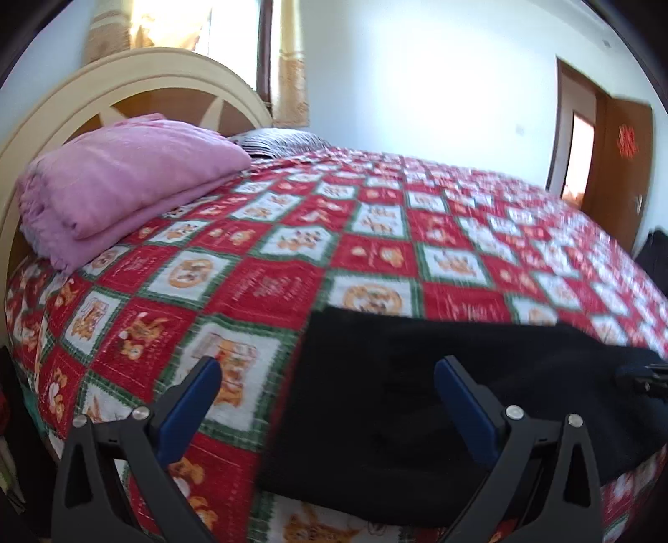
Between the point at (415,312) and the point at (187,171), the one more in the foreground is the point at (415,312).
From the lens, the point at (250,129) is about 46 inches away.
The depth of the point at (239,199) exceeds that of the point at (441,290) by 9 inches.
